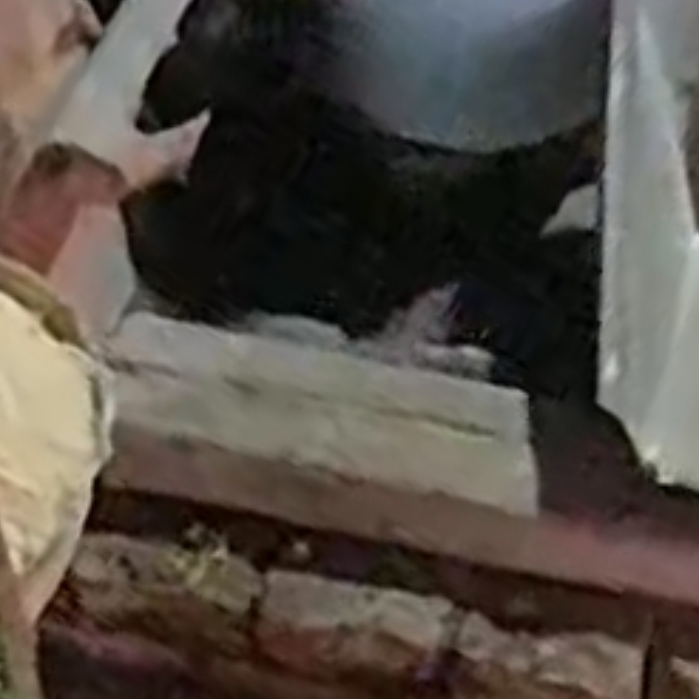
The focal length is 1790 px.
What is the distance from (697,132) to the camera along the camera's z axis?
1.400m

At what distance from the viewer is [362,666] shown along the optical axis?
1.125 m

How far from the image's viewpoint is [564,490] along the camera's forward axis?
109.5 centimetres

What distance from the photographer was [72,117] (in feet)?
3.358

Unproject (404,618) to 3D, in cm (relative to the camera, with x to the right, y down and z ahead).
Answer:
(3.5, 16.6, 112.2)

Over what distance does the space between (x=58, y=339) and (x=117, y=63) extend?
397 millimetres

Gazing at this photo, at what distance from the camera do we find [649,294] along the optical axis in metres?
1.156

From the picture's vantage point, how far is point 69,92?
1.029 metres

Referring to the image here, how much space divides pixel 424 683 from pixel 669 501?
0.619 feet

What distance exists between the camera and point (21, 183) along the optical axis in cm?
101.2

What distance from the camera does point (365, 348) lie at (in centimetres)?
124.2

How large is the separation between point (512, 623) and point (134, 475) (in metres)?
0.254

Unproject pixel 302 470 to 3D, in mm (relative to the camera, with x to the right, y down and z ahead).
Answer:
(-29, 76, 1139)

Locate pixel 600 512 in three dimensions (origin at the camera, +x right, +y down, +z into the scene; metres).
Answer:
(0.153, 0.099, 1.091)

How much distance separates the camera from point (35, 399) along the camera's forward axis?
0.656 metres
